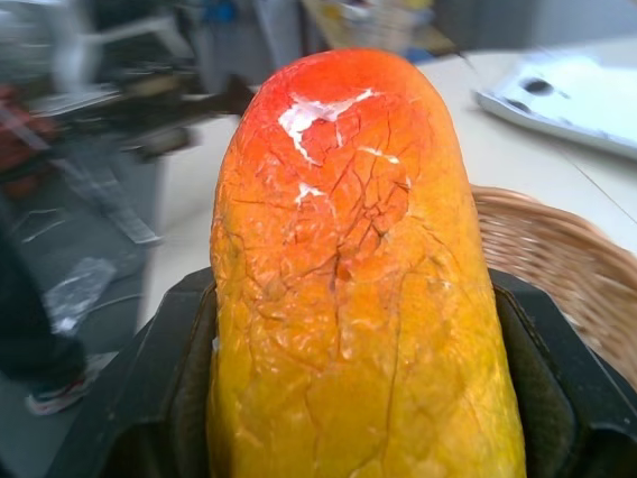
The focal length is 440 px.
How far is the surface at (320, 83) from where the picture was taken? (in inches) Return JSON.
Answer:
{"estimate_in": 3.1}
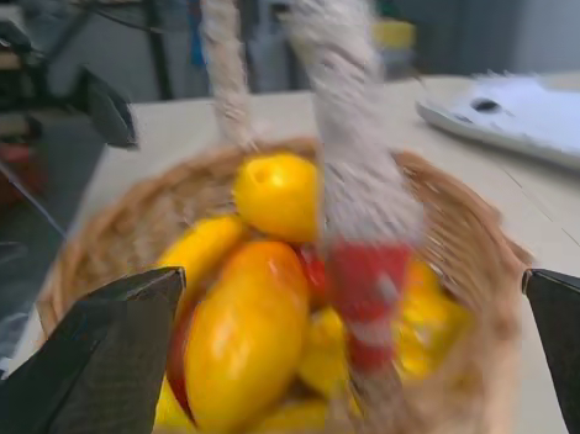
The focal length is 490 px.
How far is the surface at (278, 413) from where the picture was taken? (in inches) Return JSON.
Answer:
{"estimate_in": 7.6}
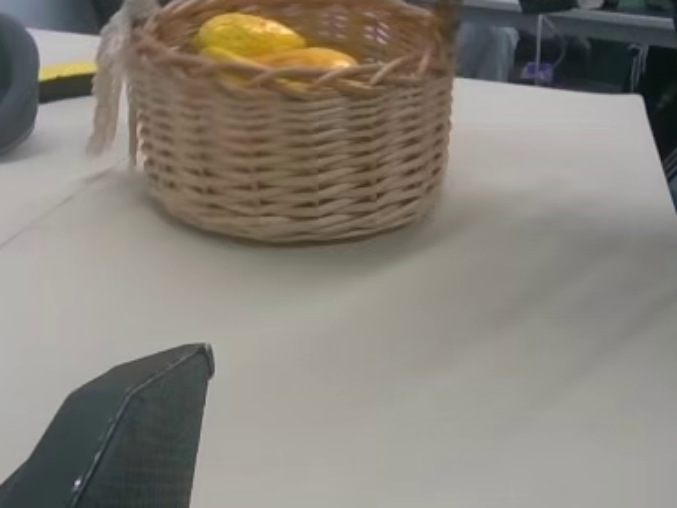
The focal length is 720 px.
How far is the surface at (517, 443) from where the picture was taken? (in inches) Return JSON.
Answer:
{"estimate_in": 11.3}
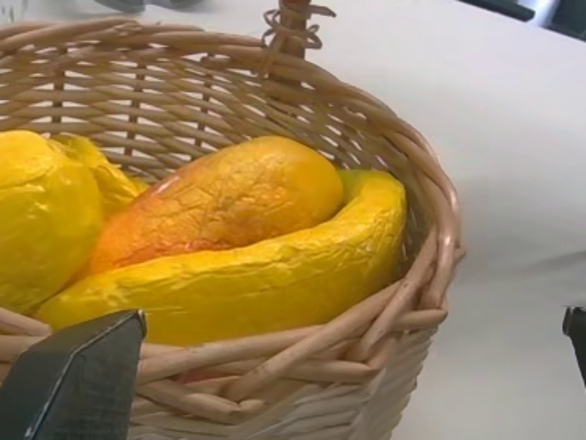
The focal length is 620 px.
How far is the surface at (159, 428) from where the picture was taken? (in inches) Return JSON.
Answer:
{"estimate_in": 5.0}
